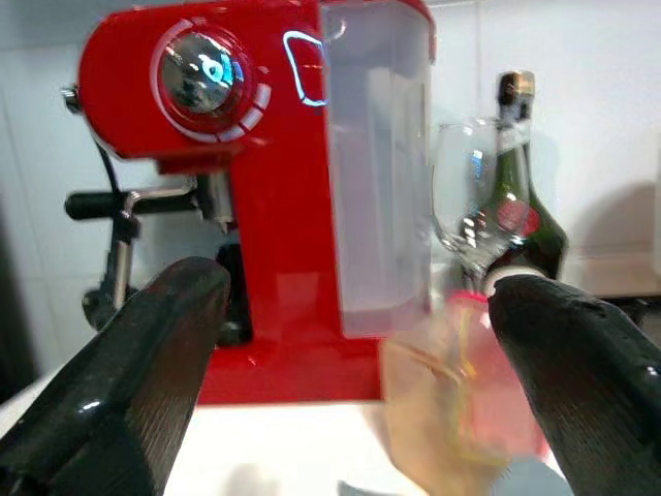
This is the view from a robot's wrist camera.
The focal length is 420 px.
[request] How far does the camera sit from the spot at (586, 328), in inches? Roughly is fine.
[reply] About 3 inches.
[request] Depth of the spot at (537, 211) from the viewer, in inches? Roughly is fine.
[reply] The camera is 16 inches from the spot at (537, 211).
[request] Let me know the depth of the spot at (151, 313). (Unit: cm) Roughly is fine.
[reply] 7 centimeters, roughly.
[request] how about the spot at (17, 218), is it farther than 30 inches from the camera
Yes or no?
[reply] No.
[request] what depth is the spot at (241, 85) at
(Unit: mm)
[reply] 266 millimeters, roughly.
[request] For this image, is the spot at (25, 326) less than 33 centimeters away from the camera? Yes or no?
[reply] No.
